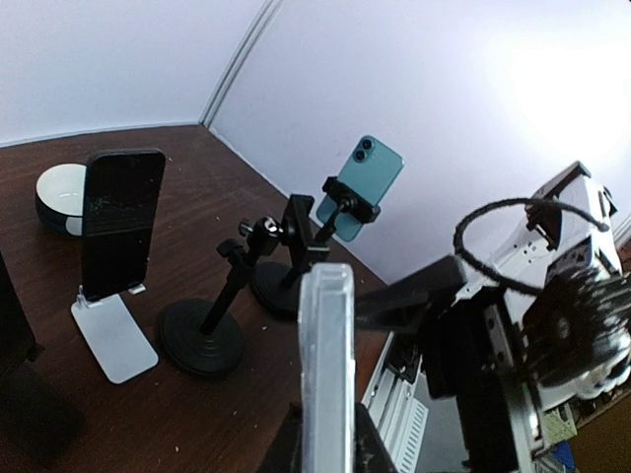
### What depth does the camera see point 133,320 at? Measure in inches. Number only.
13.4

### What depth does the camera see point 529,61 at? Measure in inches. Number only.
21.8

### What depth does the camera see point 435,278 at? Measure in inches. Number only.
6.7

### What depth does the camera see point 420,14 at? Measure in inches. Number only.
24.1

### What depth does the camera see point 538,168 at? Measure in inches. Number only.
24.5

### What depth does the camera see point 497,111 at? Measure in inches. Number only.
24.5

